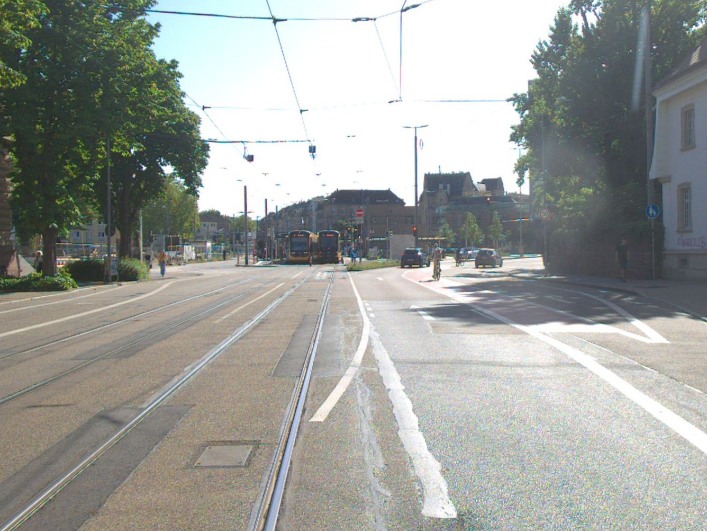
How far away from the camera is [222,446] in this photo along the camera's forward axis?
6.90m

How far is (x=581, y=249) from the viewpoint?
155ft

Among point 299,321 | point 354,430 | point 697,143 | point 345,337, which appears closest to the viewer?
point 354,430

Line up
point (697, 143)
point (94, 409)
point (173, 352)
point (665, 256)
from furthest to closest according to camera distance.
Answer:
point (665, 256) > point (697, 143) > point (173, 352) > point (94, 409)

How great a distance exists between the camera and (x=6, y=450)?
22.8 ft

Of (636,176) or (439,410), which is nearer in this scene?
(439,410)

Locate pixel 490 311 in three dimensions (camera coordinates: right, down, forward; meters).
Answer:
(3.37, 1.07, 20.79)

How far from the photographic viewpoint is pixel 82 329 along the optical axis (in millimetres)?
17746

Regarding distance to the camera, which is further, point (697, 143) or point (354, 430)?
point (697, 143)

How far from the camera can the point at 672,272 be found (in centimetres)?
3610

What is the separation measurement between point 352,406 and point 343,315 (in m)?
11.4

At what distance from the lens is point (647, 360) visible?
39.3ft

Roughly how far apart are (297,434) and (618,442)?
2652 millimetres

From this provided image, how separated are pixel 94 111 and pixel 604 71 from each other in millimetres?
28932

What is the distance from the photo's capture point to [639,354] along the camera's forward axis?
12740mm

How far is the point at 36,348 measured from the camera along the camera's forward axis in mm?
14484

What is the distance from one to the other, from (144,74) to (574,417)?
29196 mm

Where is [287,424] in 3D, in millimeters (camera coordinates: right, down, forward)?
(-584, 1340, 7679)

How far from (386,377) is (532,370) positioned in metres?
2.16

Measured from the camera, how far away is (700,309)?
69.3ft

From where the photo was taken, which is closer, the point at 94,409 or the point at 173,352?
the point at 94,409

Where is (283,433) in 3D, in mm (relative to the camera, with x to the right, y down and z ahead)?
(-583, 1335, 7241)

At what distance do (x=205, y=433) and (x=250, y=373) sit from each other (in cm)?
344
